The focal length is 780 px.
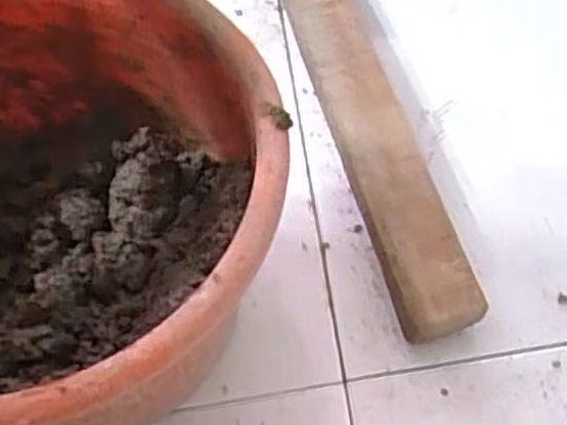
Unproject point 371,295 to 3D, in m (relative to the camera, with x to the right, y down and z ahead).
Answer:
(0.062, 0.059, 0.542)

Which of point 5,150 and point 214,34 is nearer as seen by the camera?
point 214,34

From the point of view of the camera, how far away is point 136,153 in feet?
1.619

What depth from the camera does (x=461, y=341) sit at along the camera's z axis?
1.690 feet

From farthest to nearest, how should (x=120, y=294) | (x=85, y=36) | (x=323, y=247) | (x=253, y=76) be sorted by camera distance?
1. (x=323, y=247)
2. (x=85, y=36)
3. (x=120, y=294)
4. (x=253, y=76)

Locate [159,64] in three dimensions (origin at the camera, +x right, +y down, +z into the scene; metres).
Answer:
(-0.075, -0.090, 0.483)

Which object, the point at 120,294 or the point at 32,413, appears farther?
the point at 120,294

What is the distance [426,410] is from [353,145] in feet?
0.627

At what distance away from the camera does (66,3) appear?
1.579ft

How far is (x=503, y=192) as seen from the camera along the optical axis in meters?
0.577

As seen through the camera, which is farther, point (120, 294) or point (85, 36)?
point (85, 36)

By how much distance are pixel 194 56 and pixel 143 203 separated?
9.6cm

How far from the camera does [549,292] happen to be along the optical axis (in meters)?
0.527

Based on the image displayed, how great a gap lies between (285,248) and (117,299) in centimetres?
14.8

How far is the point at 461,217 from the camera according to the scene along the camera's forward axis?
0.564m

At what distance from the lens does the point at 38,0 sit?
48.1cm

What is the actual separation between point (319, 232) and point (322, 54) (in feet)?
0.478

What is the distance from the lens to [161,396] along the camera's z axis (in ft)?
1.454

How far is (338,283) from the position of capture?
0.552 meters

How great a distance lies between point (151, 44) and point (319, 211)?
0.178 m

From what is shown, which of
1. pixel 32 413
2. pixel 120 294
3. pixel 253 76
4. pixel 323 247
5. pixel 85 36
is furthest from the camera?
pixel 323 247

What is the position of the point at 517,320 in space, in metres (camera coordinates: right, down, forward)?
(0.159, 0.073, 0.517)

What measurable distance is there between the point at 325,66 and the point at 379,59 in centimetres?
4.5
